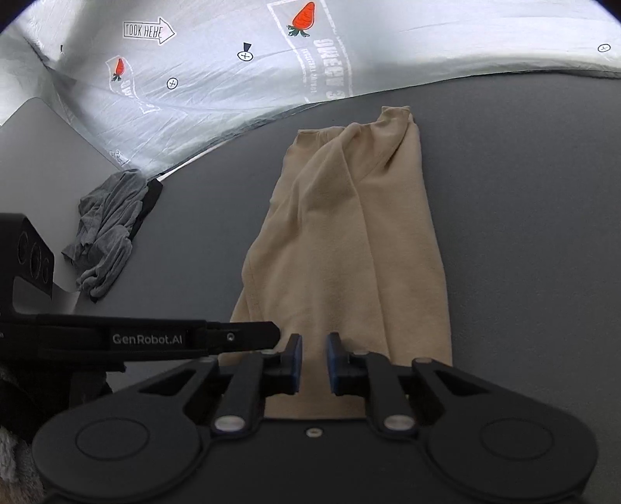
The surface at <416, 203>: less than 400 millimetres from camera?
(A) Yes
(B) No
(A)
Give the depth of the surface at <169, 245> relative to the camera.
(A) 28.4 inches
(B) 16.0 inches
(B)
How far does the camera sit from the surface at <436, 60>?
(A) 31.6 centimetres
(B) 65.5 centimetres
(A)
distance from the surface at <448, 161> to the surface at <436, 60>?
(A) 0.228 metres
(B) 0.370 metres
(A)
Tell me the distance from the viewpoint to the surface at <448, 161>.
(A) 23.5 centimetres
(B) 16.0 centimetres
(A)
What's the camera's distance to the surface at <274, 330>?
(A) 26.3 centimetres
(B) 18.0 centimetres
(B)
